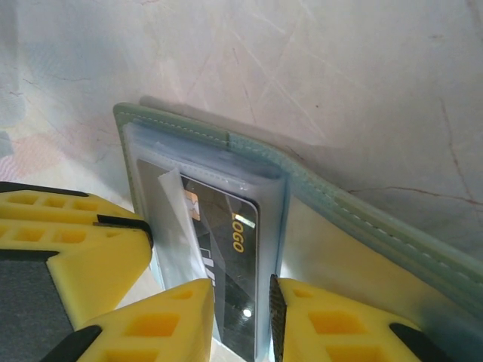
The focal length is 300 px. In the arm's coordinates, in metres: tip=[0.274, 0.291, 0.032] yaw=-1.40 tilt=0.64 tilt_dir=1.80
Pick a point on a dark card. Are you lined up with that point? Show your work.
Dark card: pixel (234, 249)
Spot straight below the gripper: (256, 278)
Offset right in the picture ≈ -0.008 m
Offset up in the picture ≈ 0.010 m
Picture right, in the arm's axes = (cos(yaw), sin(yaw)) = (cos(-1.40), sin(-1.40)) = (0.170, -0.985)
Picture up, in the arm's axes = (-sin(yaw), cos(yaw)) = (0.985, 0.170)
Move = offset right · picture right + offset up · picture up = -0.008 · (0.170, -0.985) + 0.010 · (0.985, 0.170) = (0.008, 0.010) m
Goal = tip + move = (0.274, 0.291) + (0.008, 0.010) = (0.282, 0.301) m
Distance to move = √(0.008² + 0.010²) = 0.013 m
Lined up (within 0.02 m)? 0.013 < 0.02, so yes
